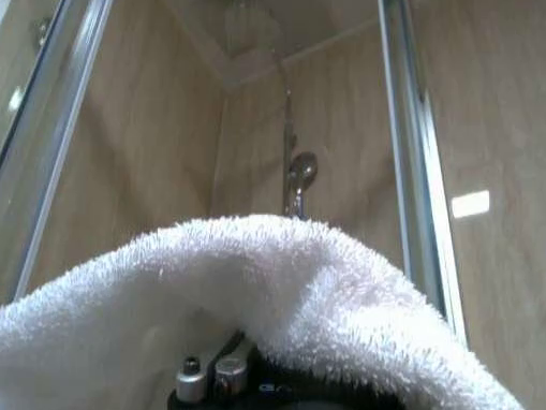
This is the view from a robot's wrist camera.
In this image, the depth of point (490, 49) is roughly 1092mm.
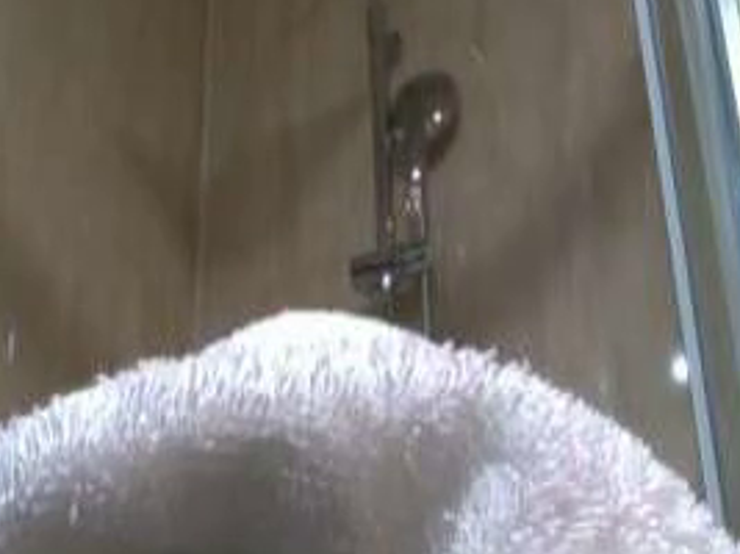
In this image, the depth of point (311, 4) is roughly 1499mm.
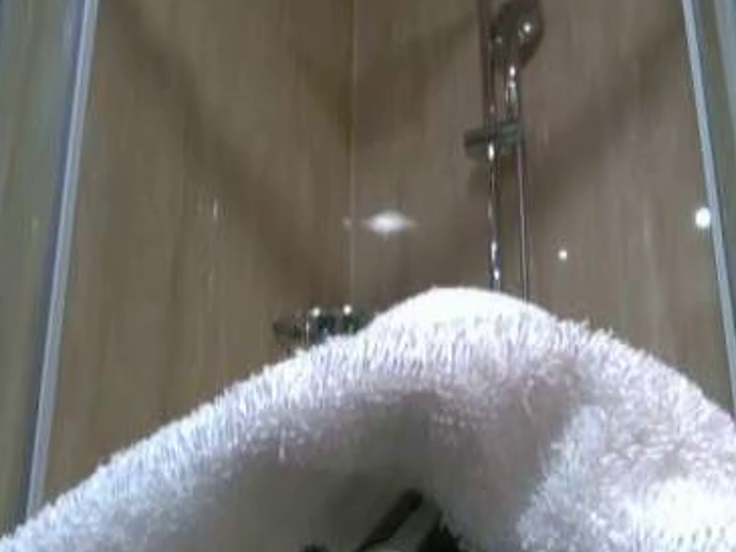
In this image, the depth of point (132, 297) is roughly 1048mm.
